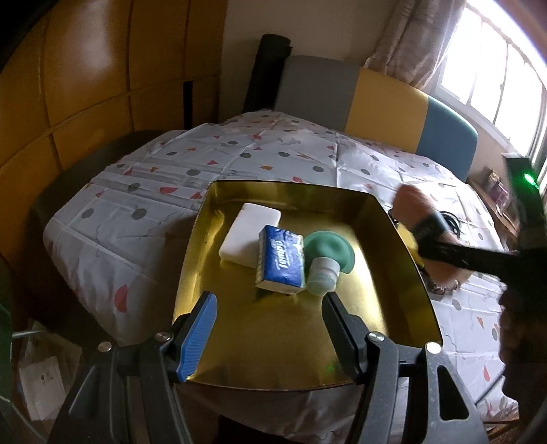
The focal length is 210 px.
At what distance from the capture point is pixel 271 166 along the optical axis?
45.6cm

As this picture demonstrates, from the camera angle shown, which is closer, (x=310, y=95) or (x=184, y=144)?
(x=184, y=144)

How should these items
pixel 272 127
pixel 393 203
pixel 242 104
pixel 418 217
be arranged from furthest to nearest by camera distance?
pixel 242 104 > pixel 272 127 > pixel 393 203 > pixel 418 217

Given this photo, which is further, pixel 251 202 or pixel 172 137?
pixel 172 137

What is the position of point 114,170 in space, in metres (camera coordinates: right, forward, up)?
(-0.394, 0.410, 0.173)

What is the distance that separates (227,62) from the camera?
40.54 inches

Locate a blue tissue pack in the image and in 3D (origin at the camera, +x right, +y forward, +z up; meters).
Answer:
(280, 261), at (0.013, 0.228, -0.026)

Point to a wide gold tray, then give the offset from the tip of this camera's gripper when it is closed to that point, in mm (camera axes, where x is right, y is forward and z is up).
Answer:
[191, 273], offset (-84, 88, -4)

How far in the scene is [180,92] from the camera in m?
0.86

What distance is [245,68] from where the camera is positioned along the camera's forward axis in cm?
104.5

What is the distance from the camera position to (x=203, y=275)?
0.25 meters

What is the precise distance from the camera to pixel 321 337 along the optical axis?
0.21 metres

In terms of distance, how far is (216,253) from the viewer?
27.5 cm

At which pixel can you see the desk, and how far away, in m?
(143, 204), 0.330 m

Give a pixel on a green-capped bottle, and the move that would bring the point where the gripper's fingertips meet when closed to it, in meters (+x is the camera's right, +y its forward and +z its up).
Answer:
(323, 269), offset (0.062, 0.101, -0.001)

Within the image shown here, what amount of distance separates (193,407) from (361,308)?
227 mm

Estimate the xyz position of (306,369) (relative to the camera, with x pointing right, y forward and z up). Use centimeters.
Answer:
(3.9, 18.3, -13.5)

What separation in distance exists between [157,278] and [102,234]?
0.15 m

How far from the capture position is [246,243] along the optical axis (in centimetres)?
26.6

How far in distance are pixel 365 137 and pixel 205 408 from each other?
1.10 meters

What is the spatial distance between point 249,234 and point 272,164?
25.4 cm

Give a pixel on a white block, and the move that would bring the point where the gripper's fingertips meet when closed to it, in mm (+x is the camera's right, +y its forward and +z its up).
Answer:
(244, 232), offset (-31, 144, 42)
